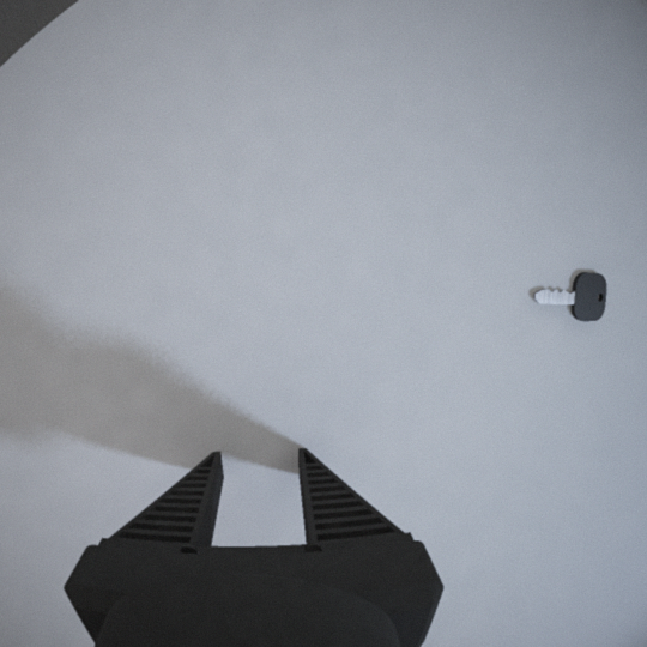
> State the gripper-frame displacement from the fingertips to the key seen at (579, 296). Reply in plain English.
Your fingertips get to the key seen at (579, 296) if you move the hand 14.6 centimetres to the right, 7.8 centimetres up and 1.0 centimetres back.
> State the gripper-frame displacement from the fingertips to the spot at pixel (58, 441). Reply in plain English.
Your fingertips get to the spot at pixel (58, 441) if you move the hand 10.2 centimetres to the left, 0.1 centimetres up and 0.6 centimetres forward.
